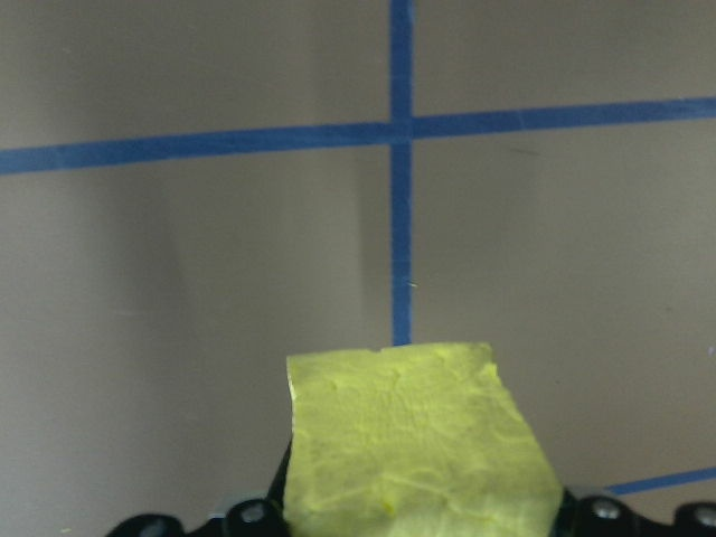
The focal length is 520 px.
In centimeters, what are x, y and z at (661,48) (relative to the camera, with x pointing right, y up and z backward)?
(13.5, 9.8, -23.4)

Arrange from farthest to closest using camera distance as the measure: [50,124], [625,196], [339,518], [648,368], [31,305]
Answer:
[648,368]
[625,196]
[31,305]
[50,124]
[339,518]

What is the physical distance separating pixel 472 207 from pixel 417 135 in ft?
0.146

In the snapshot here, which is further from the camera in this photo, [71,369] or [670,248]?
[670,248]

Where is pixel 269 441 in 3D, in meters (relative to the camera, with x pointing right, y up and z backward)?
(-0.051, -0.095, -0.279)

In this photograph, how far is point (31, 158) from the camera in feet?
0.690

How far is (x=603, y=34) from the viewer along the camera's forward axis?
227 mm

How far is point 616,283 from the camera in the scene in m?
0.276

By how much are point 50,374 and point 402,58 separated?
0.218 meters

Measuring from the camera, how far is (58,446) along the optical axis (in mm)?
261

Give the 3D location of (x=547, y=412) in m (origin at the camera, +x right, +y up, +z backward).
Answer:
(0.107, -0.086, -0.302)

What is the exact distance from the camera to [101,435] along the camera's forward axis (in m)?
0.262

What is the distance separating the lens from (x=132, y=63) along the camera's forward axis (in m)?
0.203

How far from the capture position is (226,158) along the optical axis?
222 millimetres

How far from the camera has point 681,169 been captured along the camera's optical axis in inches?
10.10

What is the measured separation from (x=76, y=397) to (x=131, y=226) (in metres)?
0.094

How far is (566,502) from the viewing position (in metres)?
0.111

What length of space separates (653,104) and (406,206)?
0.126m

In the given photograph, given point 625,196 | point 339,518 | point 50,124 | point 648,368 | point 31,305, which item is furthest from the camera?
point 648,368

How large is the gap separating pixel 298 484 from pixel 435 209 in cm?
15.9

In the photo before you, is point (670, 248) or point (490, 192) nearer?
point (490, 192)

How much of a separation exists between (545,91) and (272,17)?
123 mm

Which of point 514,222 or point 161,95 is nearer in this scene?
point 161,95
